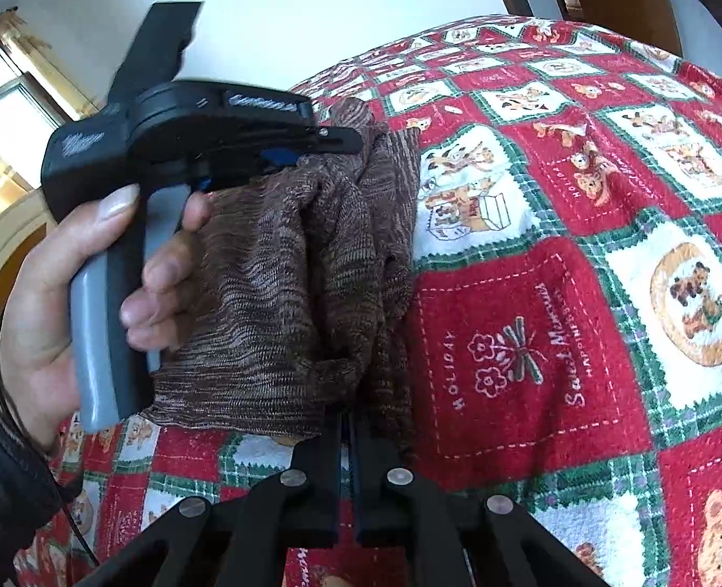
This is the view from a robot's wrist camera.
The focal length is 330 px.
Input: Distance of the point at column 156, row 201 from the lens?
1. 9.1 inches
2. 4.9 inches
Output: 2
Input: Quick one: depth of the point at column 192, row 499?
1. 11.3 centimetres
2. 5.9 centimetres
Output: 2
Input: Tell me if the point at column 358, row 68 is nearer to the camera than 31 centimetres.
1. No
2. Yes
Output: 1
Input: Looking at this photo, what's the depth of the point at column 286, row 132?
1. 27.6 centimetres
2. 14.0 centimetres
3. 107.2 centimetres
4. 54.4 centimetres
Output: 2
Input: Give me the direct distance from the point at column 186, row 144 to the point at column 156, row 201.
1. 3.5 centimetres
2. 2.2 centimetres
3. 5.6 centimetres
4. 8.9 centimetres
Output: 1
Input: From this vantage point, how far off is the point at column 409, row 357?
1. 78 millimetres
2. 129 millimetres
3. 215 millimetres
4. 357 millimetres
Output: 2
